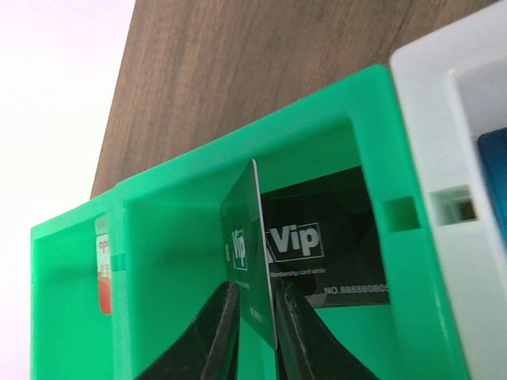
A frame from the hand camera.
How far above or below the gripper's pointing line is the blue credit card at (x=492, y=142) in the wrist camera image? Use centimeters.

up: 4.4 cm

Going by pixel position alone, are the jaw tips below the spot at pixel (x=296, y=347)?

no

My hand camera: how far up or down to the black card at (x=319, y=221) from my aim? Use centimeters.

up: 0.2 cm

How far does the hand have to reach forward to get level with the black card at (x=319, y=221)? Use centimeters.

4.5 cm

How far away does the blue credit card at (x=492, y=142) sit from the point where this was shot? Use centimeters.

9.8 cm

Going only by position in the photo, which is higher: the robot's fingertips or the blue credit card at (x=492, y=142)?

the blue credit card at (x=492, y=142)

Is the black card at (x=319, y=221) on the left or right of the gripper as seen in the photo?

right

